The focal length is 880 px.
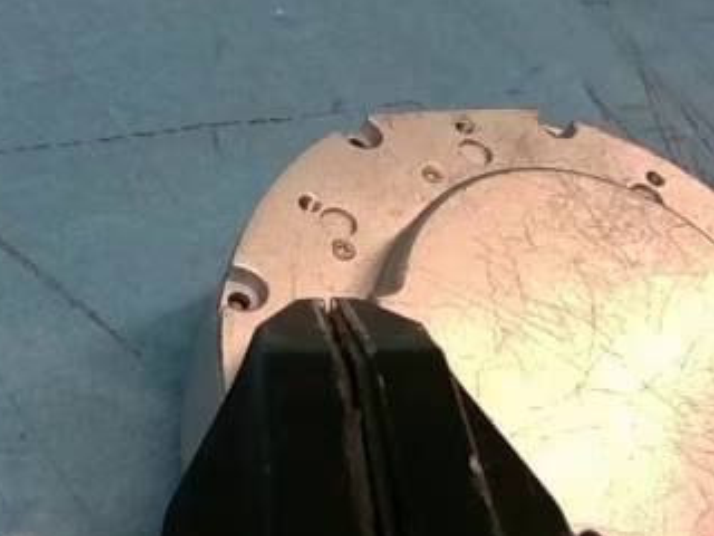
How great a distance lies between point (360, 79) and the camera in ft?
0.68

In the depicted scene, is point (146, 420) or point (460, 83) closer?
point (146, 420)

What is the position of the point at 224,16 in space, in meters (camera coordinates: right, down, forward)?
(-0.031, -0.059, 0.202)

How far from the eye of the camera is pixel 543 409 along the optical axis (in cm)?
10.9

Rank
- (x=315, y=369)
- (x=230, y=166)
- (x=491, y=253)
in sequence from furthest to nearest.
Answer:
(x=230, y=166)
(x=491, y=253)
(x=315, y=369)

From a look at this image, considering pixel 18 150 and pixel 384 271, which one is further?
pixel 18 150

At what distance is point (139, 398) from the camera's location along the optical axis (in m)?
0.14

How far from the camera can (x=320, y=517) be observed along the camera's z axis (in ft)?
0.21

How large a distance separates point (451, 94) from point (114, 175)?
0.307 ft

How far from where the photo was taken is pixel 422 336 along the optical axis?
8.9cm

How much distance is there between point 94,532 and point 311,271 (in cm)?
4.8

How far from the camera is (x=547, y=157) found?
0.14 meters

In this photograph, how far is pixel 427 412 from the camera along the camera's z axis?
7.6 cm

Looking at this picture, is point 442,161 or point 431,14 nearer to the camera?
point 442,161

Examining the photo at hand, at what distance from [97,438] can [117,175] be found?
0.05 m

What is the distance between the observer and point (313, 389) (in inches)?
3.02

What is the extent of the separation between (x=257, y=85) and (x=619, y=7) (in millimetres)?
144

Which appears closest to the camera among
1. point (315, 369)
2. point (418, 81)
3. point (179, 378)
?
point (315, 369)

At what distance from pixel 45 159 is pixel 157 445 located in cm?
5.9

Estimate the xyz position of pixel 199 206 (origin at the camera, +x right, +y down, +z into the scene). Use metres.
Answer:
(-0.030, -0.012, 0.164)

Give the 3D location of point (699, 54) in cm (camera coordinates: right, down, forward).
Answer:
(10.6, -6.7, 28.4)

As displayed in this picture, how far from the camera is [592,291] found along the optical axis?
122mm
